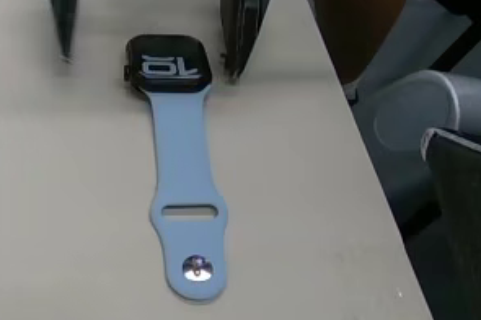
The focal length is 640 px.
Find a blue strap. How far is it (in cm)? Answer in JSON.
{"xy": [193, 242], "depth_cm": 21.5}
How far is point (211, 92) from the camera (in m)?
0.27
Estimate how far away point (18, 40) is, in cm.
29.2
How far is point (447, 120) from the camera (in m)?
0.43
